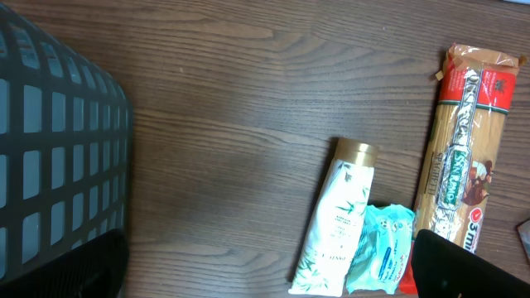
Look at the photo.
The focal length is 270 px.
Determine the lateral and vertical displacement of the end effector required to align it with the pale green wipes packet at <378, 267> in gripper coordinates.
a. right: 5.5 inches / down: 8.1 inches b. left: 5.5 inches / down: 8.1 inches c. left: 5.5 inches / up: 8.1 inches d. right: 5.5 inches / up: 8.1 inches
a

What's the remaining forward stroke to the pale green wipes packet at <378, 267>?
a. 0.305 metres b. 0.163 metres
b

